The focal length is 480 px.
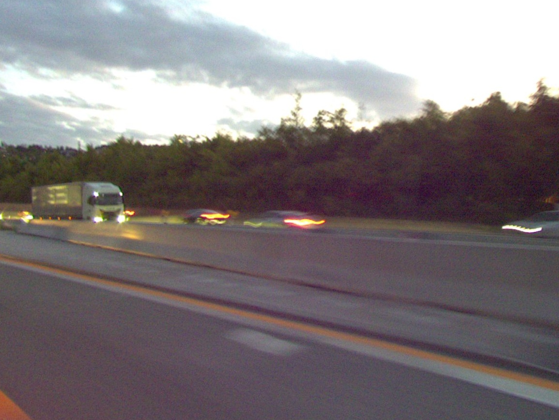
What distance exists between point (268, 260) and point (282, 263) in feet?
1.51

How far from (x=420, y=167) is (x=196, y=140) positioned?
44710 mm

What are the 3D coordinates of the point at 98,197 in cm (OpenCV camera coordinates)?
(-1568, -115, 4432)

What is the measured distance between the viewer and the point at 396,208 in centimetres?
3981

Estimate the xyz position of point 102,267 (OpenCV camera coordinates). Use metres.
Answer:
(-3.94, 1.26, 11.42)

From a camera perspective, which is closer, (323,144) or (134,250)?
(134,250)

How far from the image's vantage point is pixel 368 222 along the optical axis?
38446 mm

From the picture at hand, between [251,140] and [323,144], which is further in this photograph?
[251,140]

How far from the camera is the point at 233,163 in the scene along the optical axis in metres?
70.5

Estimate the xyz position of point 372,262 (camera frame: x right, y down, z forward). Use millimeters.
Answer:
(1385, 756, 7093)

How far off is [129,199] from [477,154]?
57.5 meters

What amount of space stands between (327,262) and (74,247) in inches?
486

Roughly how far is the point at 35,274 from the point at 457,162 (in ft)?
116

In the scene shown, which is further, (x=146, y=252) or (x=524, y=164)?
(x=524, y=164)

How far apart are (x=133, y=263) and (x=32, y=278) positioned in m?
2.16

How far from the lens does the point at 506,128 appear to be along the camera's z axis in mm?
34970

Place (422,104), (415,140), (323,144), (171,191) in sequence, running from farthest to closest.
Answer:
(171,191) → (323,144) → (422,104) → (415,140)

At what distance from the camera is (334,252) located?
7713 millimetres

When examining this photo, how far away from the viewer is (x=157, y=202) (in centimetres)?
6958

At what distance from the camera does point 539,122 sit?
3278cm

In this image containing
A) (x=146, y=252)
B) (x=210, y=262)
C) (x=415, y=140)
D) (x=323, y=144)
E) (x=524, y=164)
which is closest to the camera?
(x=210, y=262)

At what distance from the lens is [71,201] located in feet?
150

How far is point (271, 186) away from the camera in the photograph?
5493 centimetres
